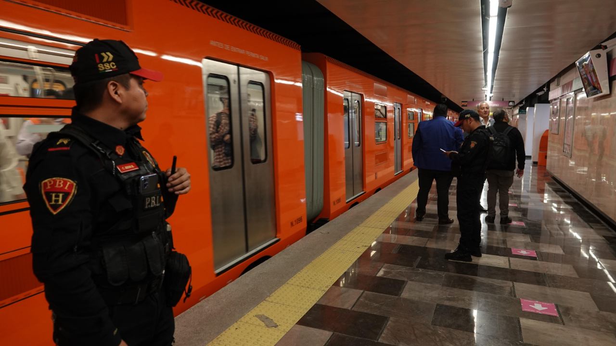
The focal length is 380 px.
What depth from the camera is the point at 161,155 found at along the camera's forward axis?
8.83 ft

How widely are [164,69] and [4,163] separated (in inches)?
48.4

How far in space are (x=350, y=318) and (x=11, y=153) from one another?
246cm

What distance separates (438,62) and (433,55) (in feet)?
3.30

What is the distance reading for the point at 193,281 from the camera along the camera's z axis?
3100 mm

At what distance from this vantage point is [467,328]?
9.25ft

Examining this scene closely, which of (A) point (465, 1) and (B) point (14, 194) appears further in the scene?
(A) point (465, 1)

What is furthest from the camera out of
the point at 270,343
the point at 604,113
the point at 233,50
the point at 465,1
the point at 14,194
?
the point at 604,113

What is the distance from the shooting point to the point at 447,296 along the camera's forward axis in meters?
3.38

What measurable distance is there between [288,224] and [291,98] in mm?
1562

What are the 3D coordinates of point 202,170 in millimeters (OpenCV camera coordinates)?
(-875, -22, 3139)

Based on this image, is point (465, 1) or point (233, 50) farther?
point (465, 1)

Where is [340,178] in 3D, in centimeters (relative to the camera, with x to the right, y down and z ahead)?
(54, 9, 637)

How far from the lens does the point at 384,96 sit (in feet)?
29.7

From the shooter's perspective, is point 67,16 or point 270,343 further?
point 270,343

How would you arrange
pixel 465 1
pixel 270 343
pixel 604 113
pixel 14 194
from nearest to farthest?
pixel 14 194, pixel 270 343, pixel 465 1, pixel 604 113

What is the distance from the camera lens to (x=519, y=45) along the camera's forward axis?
7215mm

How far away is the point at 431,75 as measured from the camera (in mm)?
11695

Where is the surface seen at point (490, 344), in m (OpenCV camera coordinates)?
(1.26, 1.19, 2.61)

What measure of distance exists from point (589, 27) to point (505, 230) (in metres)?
3.40

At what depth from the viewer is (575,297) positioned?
3369mm

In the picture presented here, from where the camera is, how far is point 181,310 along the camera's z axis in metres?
3.04

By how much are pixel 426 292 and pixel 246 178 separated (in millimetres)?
2045
